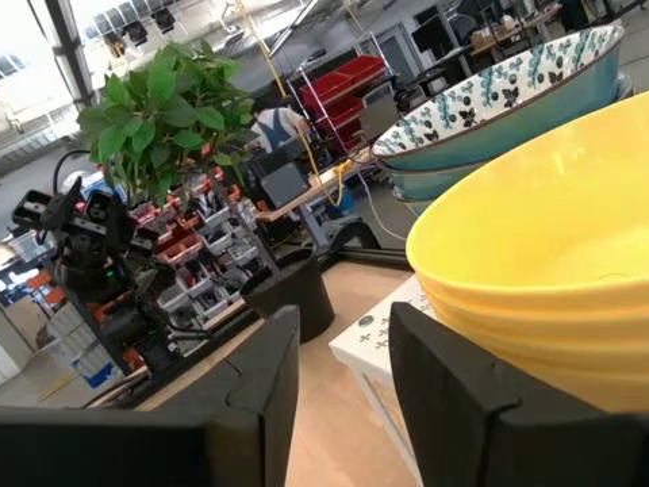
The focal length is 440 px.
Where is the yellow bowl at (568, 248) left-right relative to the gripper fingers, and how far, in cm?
Right 8.4 cm.

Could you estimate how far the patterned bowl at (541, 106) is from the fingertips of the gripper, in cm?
12.1 cm.

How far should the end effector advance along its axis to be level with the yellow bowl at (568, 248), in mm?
46 mm.

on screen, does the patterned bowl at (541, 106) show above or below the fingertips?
Above.

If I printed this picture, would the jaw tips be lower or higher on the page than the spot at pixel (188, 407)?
Higher.

